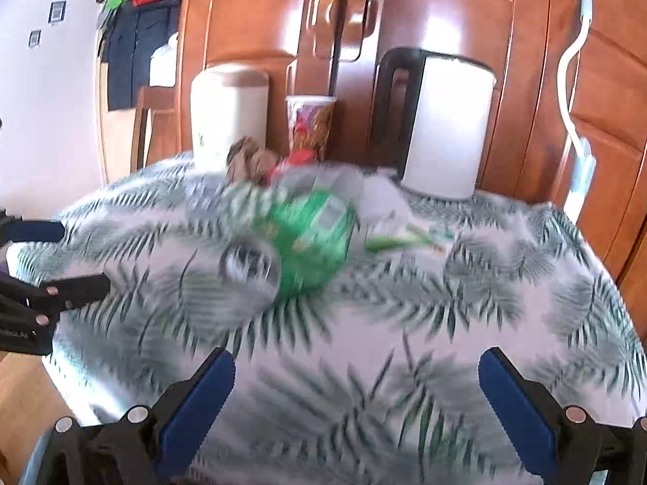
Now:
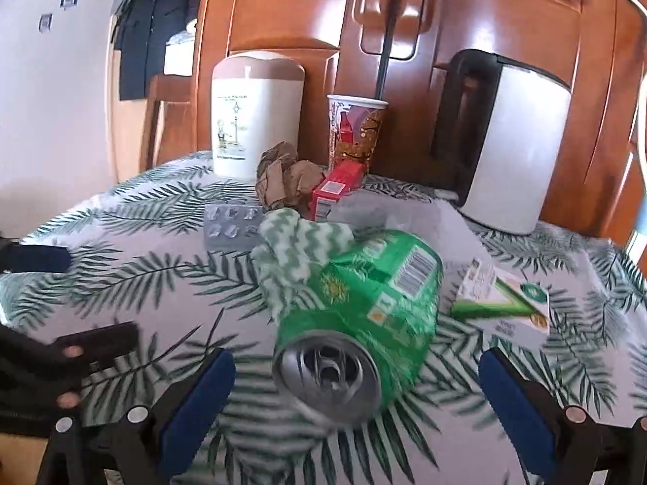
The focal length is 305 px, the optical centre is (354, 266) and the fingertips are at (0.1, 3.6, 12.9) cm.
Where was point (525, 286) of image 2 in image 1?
[436, 230]
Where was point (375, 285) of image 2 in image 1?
[300, 226]
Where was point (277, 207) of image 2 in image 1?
[238, 183]
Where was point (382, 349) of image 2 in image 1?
[300, 267]
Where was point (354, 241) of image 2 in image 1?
[288, 199]
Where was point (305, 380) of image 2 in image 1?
[238, 276]
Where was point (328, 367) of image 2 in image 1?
[251, 265]
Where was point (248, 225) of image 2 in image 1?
[217, 198]
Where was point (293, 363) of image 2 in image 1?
[231, 267]
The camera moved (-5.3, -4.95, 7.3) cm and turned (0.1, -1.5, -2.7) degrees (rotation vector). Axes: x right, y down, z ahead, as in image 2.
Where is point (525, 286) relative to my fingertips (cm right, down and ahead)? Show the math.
Same point in image 1: (436, 230)
Lens distortion: too large to triangulate
Depth by eye ≈ 23.1 cm
Right of the camera ≈ 14.7 cm
Down from the camera ≈ 1.7 cm
From the fingertips = (right, down, depth) - fingertips = (14.7, 1.7, 23.1) - (0.1, 3.6, 12.9) = (14.6, -1.9, 10.2) cm
Is that point where the fingertips would close? no
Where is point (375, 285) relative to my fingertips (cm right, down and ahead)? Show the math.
Same point in image 1: (300, 226)
Lens distortion: small
With the camera's turn undone = (300, 226) rotated by (-0.1, 1.5, 2.7) degrees = (310, 224)
Disparity in x = 310 - 375 = -65 px
Pixels from centre = 310 - 354 = -44 px
Depth = (focal length × move right - pixels from centre × move ahead) / disparity = (305 × (-5.3) - (-44) × 7.3) / (-65) = (-1616.5 - (-321.2)) / (-65) = -1295.3 / (-65) = 19.9 cm
Right of the camera = (x - centre x) × depth / focal length = (375 - 354) × 19.9 / 305 = 1.4 cm
Down from the camera = (y - centre y) × depth / focal length = (285 - 266) × 19.9 / 305 = 1.2 cm
From the fingertips = (right, down, depth) - fingertips = (1.4, 1.2, 19.9) - (0.1, 3.6, 12.9) = (1.3, -2.4, 7.0) cm
Is that point where the fingertips would close? no
